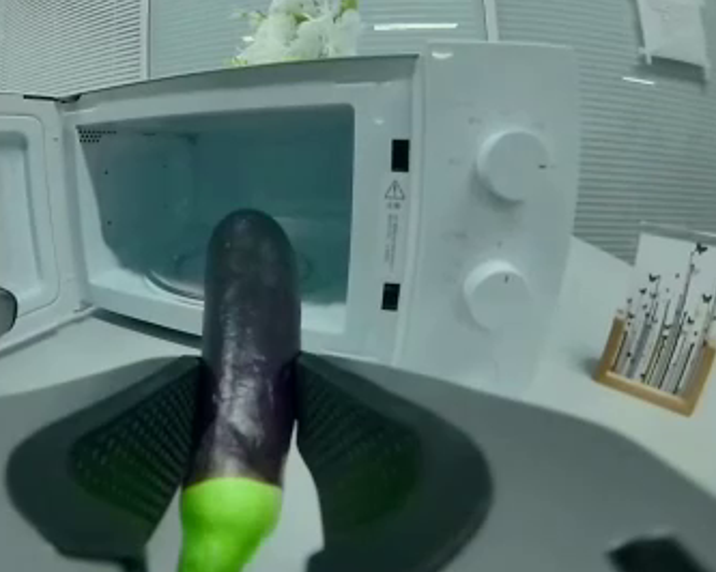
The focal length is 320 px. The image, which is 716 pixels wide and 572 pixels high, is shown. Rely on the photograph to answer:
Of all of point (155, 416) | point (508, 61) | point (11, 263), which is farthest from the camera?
point (11, 263)

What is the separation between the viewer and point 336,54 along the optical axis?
9.83 inches

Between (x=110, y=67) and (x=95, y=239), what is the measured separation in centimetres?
101.8

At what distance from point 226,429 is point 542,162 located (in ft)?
0.65

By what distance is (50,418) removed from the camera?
48mm

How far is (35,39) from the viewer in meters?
0.65

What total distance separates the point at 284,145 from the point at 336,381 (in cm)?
44.9

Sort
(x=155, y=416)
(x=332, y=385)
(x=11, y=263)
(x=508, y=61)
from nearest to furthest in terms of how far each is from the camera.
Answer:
(x=155, y=416) < (x=332, y=385) < (x=508, y=61) < (x=11, y=263)

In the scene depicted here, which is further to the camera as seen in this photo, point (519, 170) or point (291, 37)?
point (291, 37)

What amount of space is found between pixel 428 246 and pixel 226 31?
38.46 inches

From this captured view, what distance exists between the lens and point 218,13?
69.4 centimetres

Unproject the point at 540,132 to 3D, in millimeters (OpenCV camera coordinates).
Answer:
(110, -80, 174)

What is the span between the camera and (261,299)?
0.12m

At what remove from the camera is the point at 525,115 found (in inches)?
6.75

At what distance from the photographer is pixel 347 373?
0.10 m

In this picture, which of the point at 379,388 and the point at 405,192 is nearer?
the point at 379,388

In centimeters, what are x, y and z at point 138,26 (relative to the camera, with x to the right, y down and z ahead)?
(-69.5, -86.3, 68.7)

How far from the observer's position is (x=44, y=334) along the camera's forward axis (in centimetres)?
24.7

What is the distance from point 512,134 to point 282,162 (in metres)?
0.39

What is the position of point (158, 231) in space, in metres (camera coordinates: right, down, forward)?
(-0.287, -0.070, 0.409)

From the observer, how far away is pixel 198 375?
10.3cm

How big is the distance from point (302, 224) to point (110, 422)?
47.6 cm

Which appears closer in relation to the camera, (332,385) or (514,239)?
(332,385)
